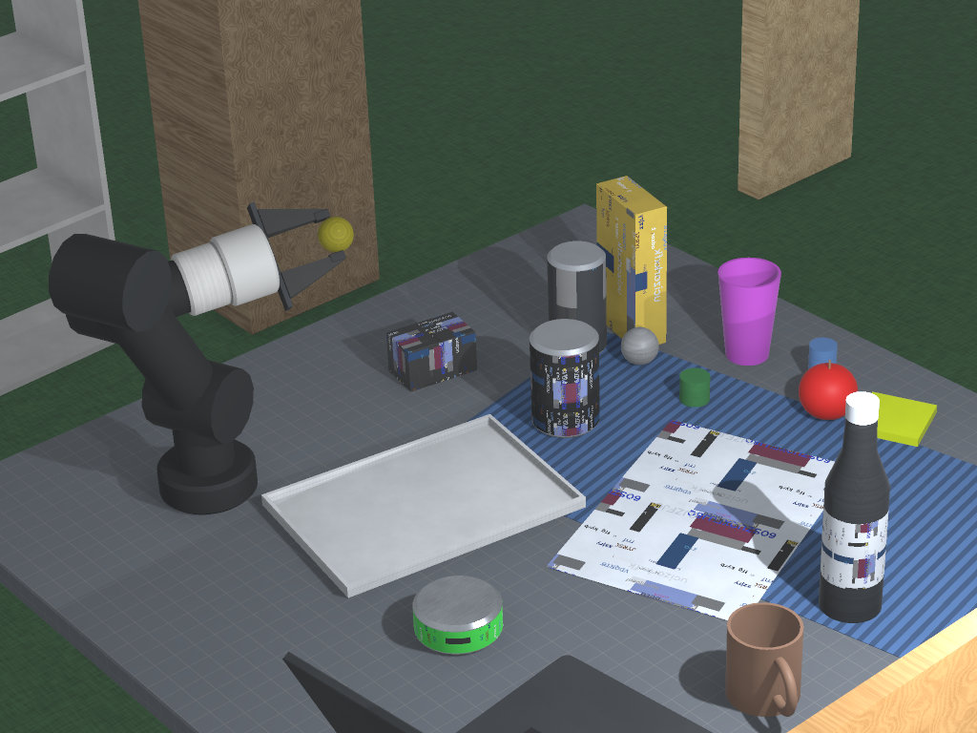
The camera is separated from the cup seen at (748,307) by 248 cm.
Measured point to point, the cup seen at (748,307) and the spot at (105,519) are 74 cm apart.
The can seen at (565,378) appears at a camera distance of 237 cm.
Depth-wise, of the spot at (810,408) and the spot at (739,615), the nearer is the spot at (739,615).
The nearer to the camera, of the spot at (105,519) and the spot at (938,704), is the spot at (938,704).
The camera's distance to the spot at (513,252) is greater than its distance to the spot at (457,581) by 63 cm.
